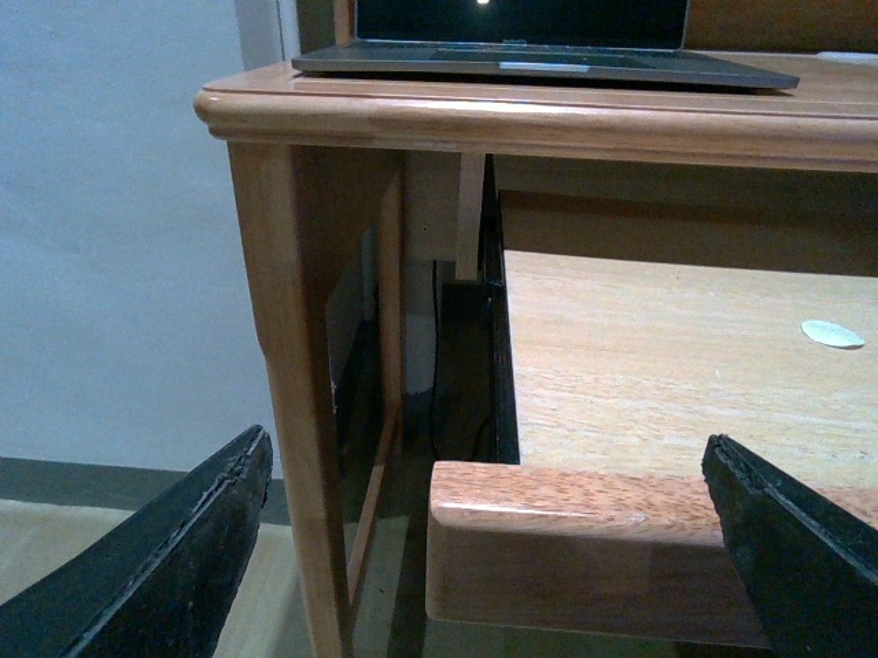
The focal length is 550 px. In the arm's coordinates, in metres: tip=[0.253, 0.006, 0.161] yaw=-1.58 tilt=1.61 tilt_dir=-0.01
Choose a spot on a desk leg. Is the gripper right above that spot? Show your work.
Desk leg: at (272, 177)
Where the gripper would land: (469, 629)
Offset right in the image ≈ -0.103 m
Offset up in the image ≈ 0.239 m
Image right, in the arm's axes = (cos(yaw), sin(yaw)) = (cos(-1.58), sin(-1.58)) = (-0.009, -1.000)
Image up, in the arm's axes = (-sin(yaw), cos(yaw)) = (1.000, -0.009)
Move = offset right · image right + offset up · image up = -0.103 · (-0.009, -1.000) + 0.239 · (1.000, -0.009) = (0.240, 0.101) m
New position = tip + move = (0.253, 0.006) + (0.240, 0.101) = (0.493, 0.107) m
Distance to move = √(0.240² + 0.101²) = 0.260 m
Lined up (within 0.02 m)? 0.260 ≥ 0.02, so no
